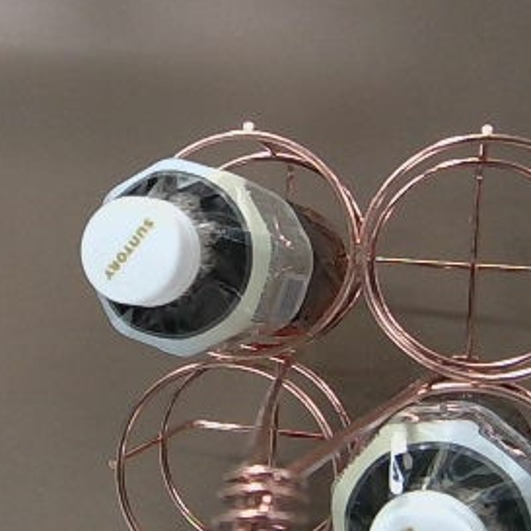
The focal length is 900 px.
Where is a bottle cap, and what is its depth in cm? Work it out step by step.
Position in the image: (142, 244)
Edges: (82, 251), (201, 251)
Apparent span = 201 − 82 = 119 px
Actual span ≈ 3.7 cm
Depth = focal length × actual span / apparent span = 900 × 3.7 / 119 = 28.0 cm
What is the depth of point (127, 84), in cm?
49.8
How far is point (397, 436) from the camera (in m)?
0.28
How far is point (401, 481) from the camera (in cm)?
26.9
